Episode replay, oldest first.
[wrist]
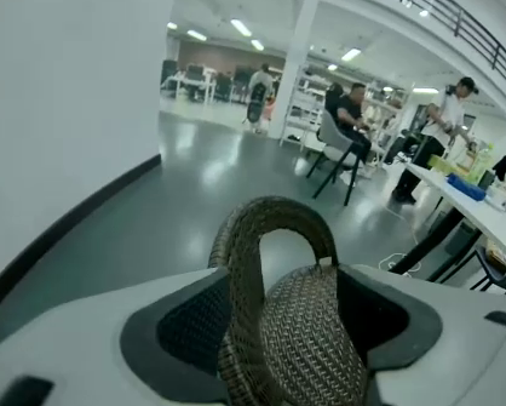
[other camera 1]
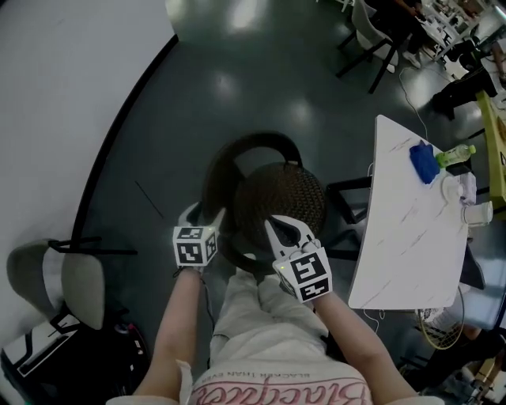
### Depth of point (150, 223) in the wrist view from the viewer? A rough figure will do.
105 cm

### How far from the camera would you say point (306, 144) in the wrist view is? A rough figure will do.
297 cm

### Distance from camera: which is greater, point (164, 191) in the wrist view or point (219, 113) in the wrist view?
point (219, 113) in the wrist view

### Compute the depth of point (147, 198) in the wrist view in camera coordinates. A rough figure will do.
120 cm

